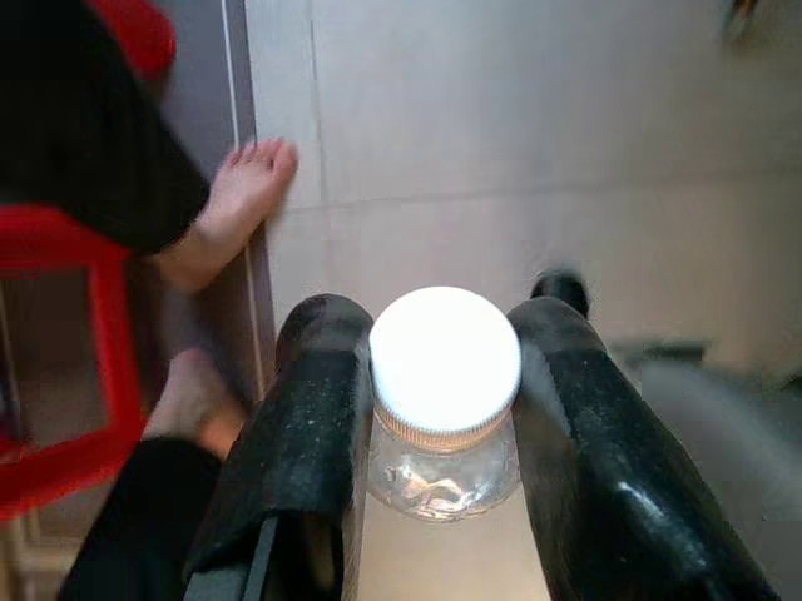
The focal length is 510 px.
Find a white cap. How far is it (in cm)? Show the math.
Pixel: (444, 347)
Edges: (438, 287), (454, 447)
Apparent span = √((454 − 438)² + (447 − 287)²) = 161 px
Physical span ≈ 2.9 cm
Depth = focal length × physical span / apparent span = 510 × 2.9 / 161 = 9.2 cm
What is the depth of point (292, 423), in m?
0.061
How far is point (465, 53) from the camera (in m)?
0.606
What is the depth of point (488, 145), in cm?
60.9
